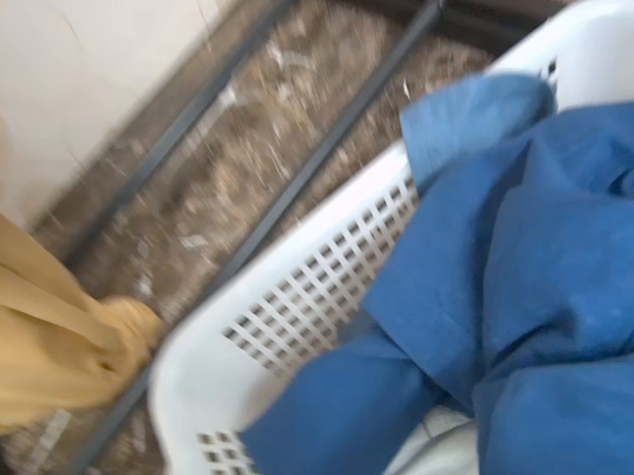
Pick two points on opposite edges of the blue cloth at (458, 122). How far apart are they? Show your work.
Physical span ≈ 8.0 cm
Edge pixels: (407, 155), (534, 75)
Apparent span = sqrt((534 - 407)^2 + (155 - 75)^2) = 150 px
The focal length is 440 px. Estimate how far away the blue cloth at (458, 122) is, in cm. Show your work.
Distance = focal length * physical span / apparent span = 440 * 8.0 / 150 = 23.5 cm
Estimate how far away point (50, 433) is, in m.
0.386
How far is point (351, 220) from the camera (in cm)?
25.6
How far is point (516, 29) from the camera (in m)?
0.356
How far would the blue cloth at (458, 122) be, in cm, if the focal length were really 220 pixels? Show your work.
Distance = focal length * physical span / apparent span = 220 * 8.0 / 150 = 11.7 cm
